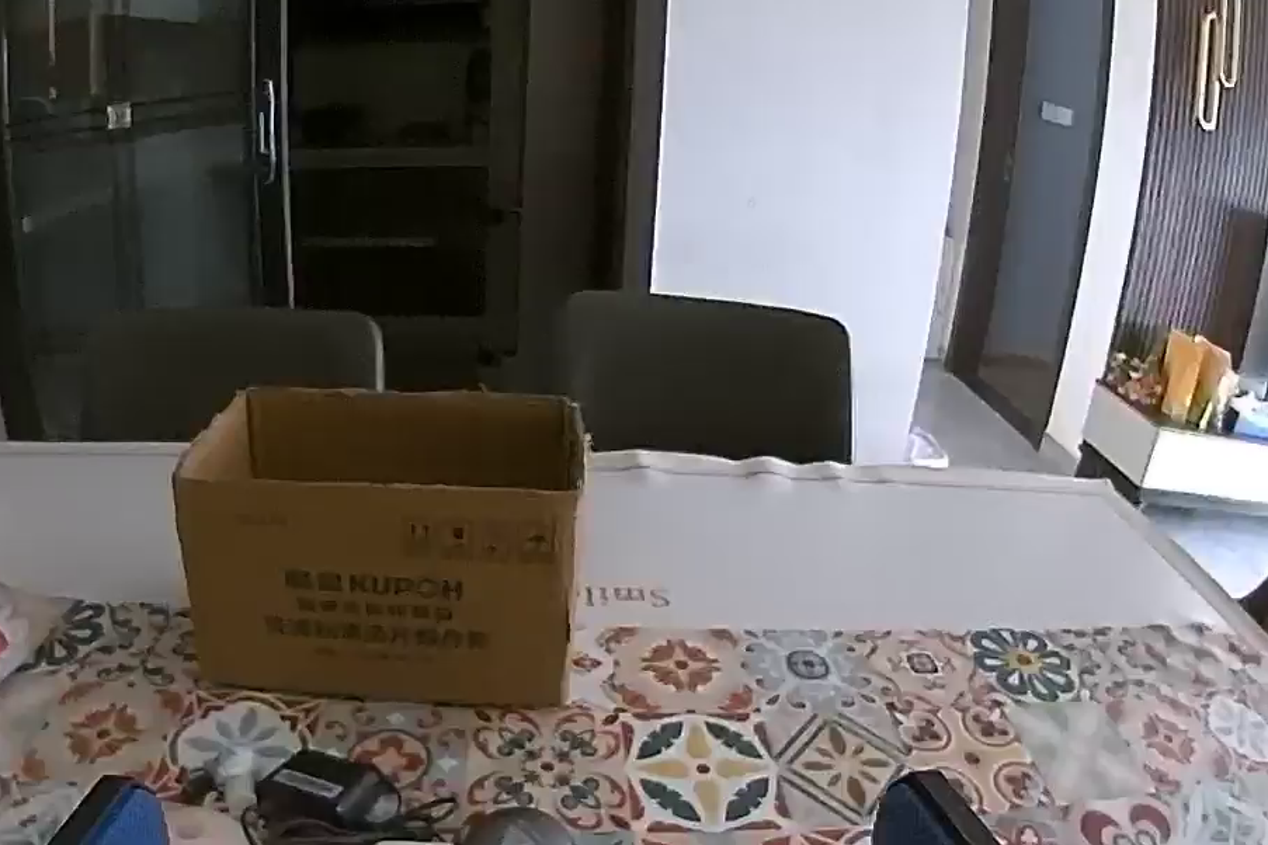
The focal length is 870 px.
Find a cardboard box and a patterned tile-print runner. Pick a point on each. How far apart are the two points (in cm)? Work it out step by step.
Cardboard box: pixel (382, 546), depth ~ 47.2 cm
Patterned tile-print runner: pixel (718, 768), depth ~ 49.1 cm
Gap across the image ~ 23.3 cm
Depth gap = 49.1 - 47.2 = 1.9 cm
Total distance = sqrt(gap across the image**2 + depth gap**2) = sqrt(23.3**2 + 1.9**2) = 23.4 cm
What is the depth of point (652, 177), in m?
1.50
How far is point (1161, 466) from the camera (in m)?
2.12
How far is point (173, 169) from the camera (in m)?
1.60
